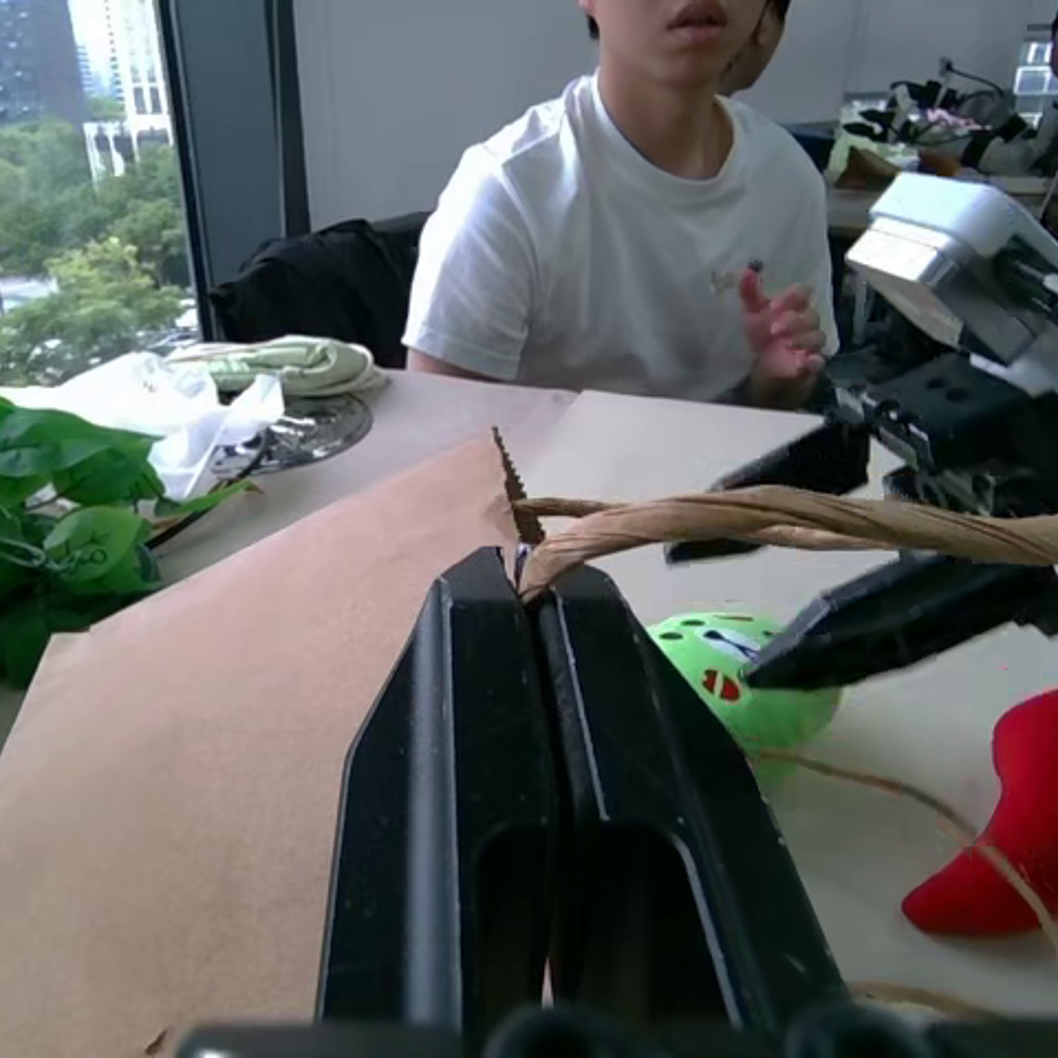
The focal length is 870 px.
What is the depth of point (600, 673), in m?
0.070
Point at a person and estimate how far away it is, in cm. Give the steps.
Pixel: (620, 197)
Edge pixels: (453, 176), (825, 208)
Apparent span = √((825 − 453)² + (208 − 176)²) = 373 px
Real span ≈ 38.2 cm
Distance = focal length × real span / apparent span = 870 × 38.2 / 373 = 89.1 cm
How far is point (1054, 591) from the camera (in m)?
0.218
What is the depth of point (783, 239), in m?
0.869
